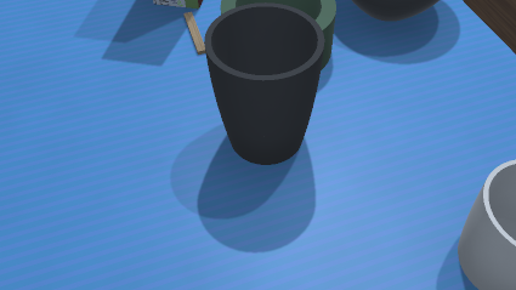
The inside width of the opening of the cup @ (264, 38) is 2.8 in.
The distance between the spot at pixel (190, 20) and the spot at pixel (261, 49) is 5.8 in.
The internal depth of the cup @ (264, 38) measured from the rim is 3.8 in.
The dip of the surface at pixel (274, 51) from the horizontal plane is 85 deg.
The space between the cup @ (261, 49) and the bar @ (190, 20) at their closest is 3.4 in.
